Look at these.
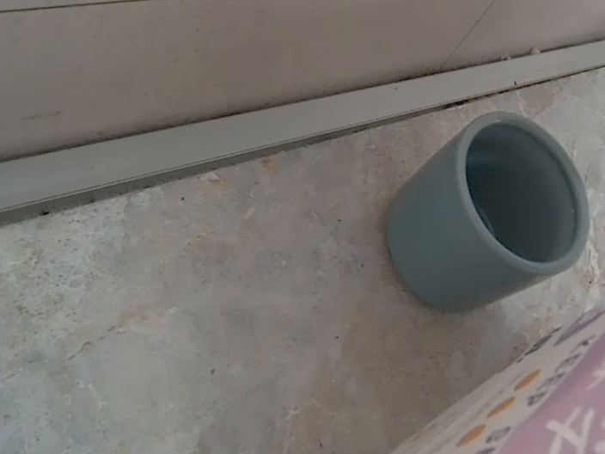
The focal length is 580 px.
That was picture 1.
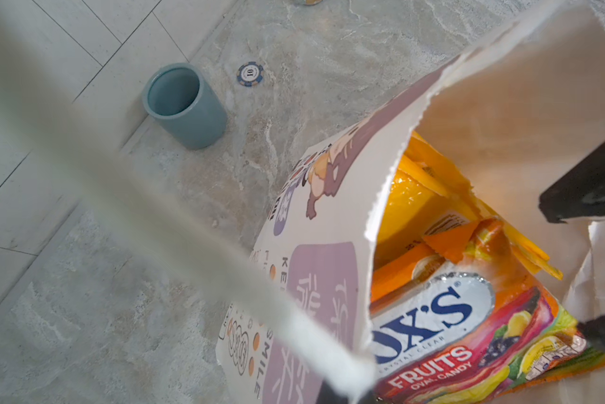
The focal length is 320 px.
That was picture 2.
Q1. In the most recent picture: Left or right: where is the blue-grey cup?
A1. left

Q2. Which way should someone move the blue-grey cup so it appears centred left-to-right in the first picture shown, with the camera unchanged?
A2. left

